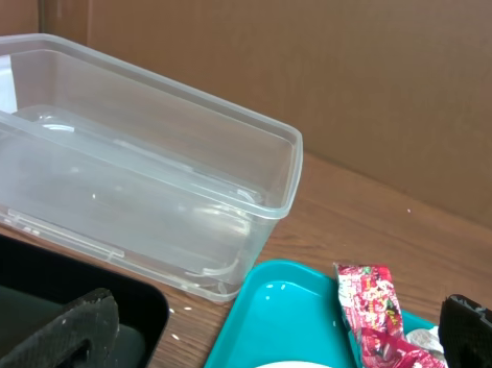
forward fingertip travel left to the teal tray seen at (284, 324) (cm) ... 14.1
the red wrapper forward offset from the jaw tips along the gripper's axis (cm) ... 11.3
vertical aim offset for the red wrapper, gripper frame (cm; count down as positive) ... 16.7
the teal tray alignment move from the tool axis (cm; count right and down as positive) ... [0.4, 16.3]
